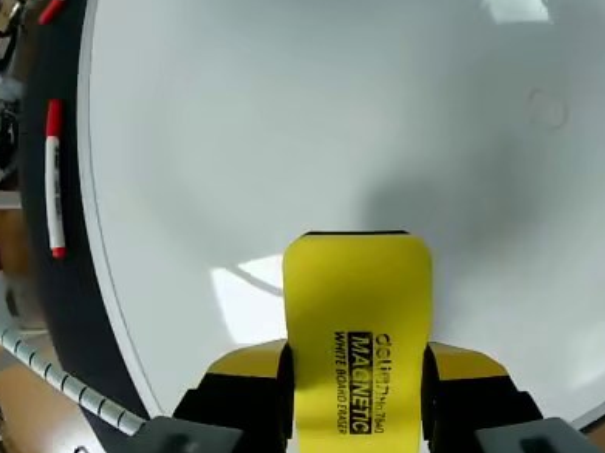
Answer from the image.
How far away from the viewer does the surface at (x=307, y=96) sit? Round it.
Roughly 19 centimeters.
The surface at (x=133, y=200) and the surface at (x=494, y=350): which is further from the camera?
The surface at (x=133, y=200) is further.
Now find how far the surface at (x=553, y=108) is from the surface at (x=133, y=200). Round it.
Estimated: 31 centimeters.
